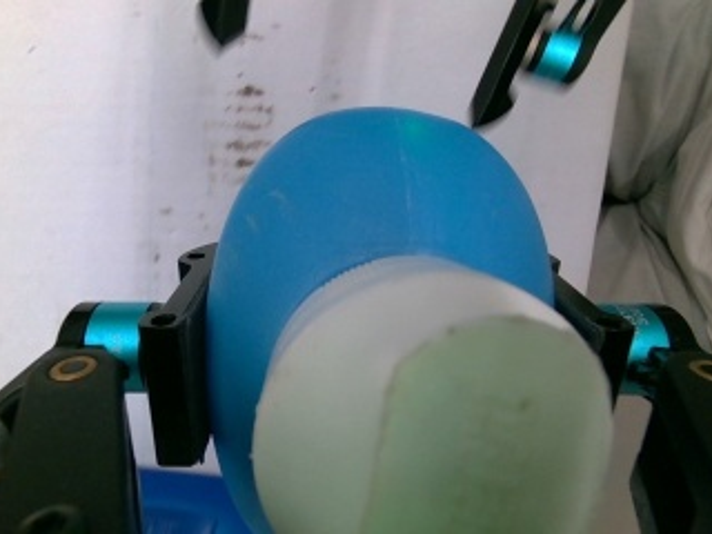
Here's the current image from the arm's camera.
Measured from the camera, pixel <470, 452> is 5.7 cm away.
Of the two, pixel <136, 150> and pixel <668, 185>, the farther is pixel <668, 185>.
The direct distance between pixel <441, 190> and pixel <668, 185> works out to 48.9 cm.
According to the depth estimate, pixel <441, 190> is 8.2 cm from the camera.
